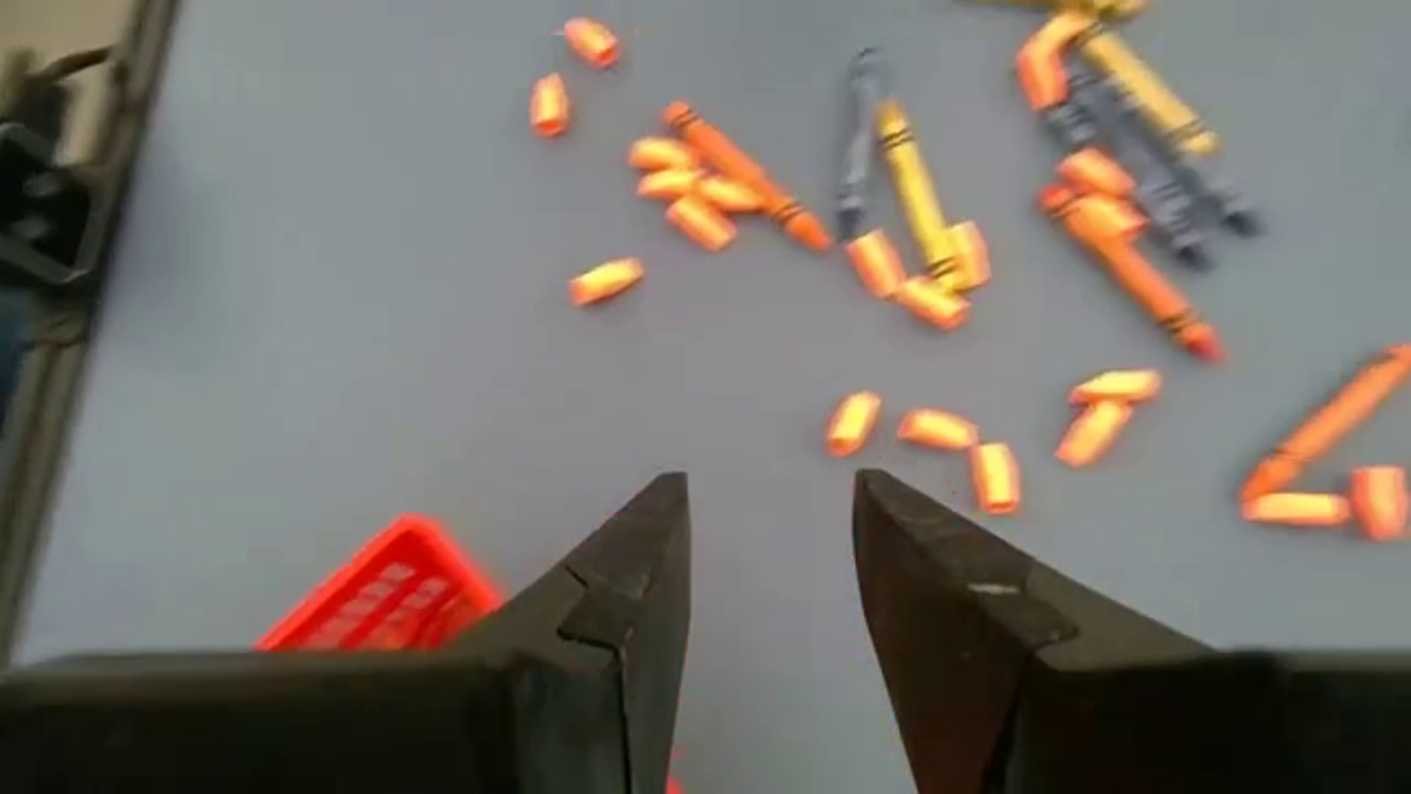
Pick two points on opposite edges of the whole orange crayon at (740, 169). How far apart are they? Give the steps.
True span ~ 9.1 cm
Endpoints: (669, 106), (827, 247)
Span in pixels = sqrt((827 - 669)**2 + (247 - 106)**2) = 212 px
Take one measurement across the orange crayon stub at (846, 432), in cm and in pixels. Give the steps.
True span ~ 2.6 cm
Endpoints: (835, 456), (867, 392)
Span in pixels = sqrt((867 - 835)**2 + (456 - 392)**2) = 72 px
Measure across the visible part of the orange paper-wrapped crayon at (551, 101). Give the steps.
True span ~ 2.7 cm
Endpoints: (551, 73), (551, 135)
Span in pixels = 135 - 73 = 62 px
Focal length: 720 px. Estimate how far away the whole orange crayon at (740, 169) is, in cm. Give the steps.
Distance from the camera = focal length * true span / span in pixels = 720 * 9.1 / 212 = 30.9 cm
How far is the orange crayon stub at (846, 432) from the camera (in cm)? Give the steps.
Distance from the camera = focal length * true span / span in pixels = 720 * 2.6 / 72 = 26.0 cm
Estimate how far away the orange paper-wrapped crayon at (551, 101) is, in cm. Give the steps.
Distance from the camera = focal length * true span / span in pixels = 720 * 2.7 / 62 = 31.4 cm
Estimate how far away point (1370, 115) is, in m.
0.306
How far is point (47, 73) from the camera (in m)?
0.277
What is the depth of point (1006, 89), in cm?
31.1
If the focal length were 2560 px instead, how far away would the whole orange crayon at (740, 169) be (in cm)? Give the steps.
Distance from the camera = focal length * true span / span in pixels = 2560 * 9.1 / 212 = 109.9 cm
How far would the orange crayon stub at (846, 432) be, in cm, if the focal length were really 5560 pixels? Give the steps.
Distance from the camera = focal length * true span / span in pixels = 5560 * 2.6 / 72 = 200.8 cm
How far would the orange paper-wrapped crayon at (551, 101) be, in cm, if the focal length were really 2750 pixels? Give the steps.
Distance from the camera = focal length * true span / span in pixels = 2750 * 2.7 / 62 = 119.8 cm
